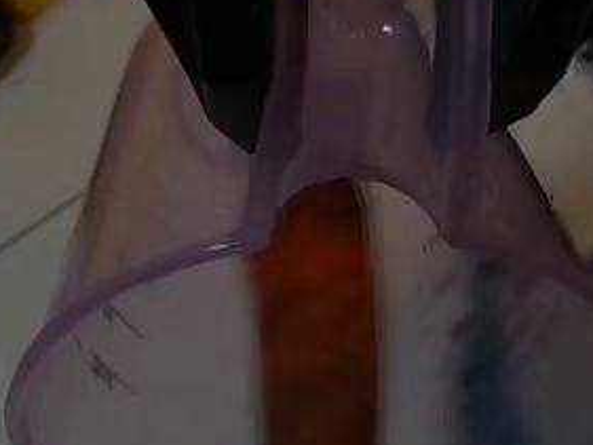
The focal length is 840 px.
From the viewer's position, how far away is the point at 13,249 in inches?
25.82

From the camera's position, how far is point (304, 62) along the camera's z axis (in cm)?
8.7

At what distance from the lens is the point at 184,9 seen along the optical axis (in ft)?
0.26

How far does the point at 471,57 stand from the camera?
0.278ft

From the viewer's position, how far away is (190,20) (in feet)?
0.26

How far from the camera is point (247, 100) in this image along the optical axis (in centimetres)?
8.4

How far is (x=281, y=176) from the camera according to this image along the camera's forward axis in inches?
3.49

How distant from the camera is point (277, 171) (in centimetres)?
8.8
